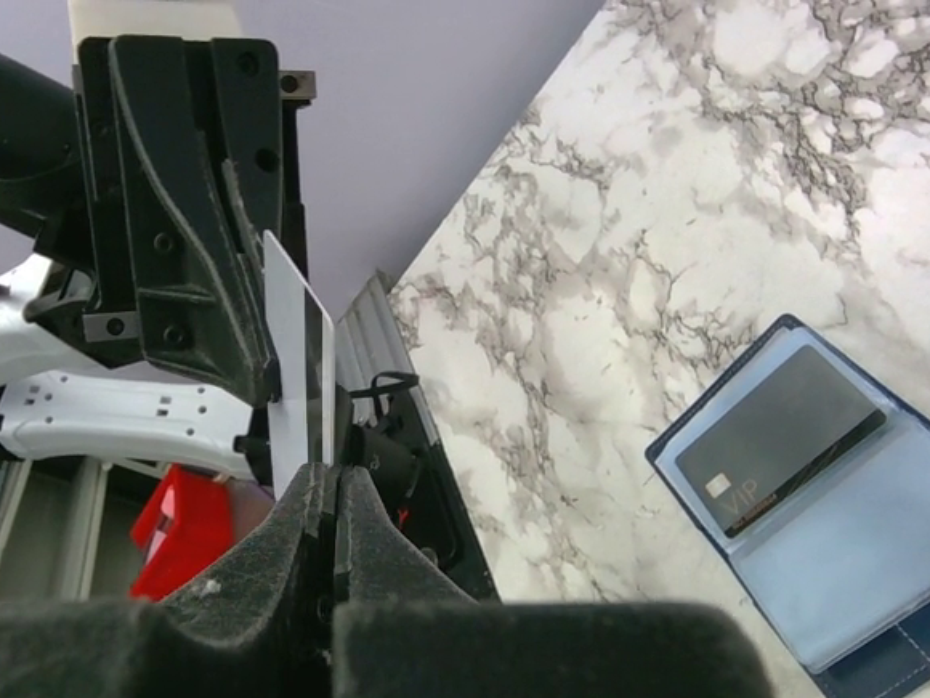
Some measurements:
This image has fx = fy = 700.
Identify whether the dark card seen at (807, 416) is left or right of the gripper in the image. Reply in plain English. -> To grasp the dark card seen at (807, 416), the jaws have to slide right.
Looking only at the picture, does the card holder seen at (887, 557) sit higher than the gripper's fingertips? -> No.
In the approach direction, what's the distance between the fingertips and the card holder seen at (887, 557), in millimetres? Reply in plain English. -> Looking down the gripper's axis, the fingertips are behind the card holder seen at (887, 557) by 38 mm.
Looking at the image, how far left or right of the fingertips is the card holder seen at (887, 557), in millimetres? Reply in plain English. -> Measured sideways from the fingers, the position of the card holder seen at (887, 557) is 205 mm to the right.
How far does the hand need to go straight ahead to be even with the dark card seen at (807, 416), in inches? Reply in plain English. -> Along the tool axis, the dark card seen at (807, 416) sits beyond the tool tip by 4.3 in.
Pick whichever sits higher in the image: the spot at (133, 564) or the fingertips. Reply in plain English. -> The fingertips are higher in the image.
